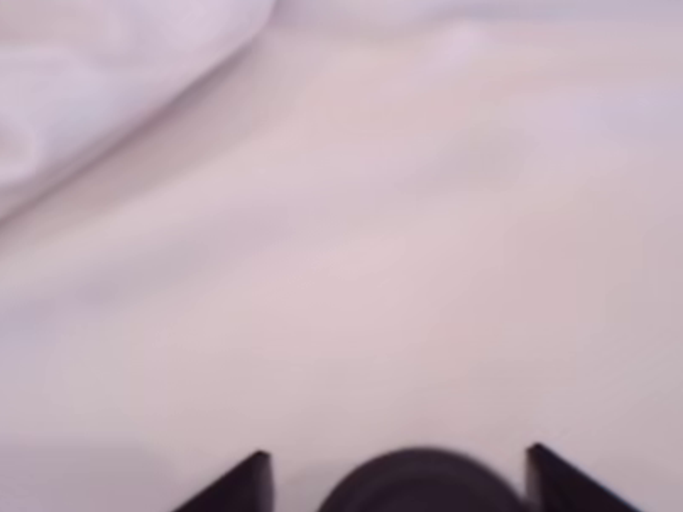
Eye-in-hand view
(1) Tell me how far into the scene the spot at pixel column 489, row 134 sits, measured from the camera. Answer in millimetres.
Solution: 208
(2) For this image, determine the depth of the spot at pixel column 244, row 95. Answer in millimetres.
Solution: 213
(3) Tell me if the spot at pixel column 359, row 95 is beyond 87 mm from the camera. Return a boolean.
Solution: True
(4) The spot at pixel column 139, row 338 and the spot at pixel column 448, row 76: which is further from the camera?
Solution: spot at pixel column 448, row 76
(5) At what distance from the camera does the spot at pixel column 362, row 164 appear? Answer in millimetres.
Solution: 204
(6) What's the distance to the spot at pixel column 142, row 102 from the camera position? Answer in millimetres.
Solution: 200
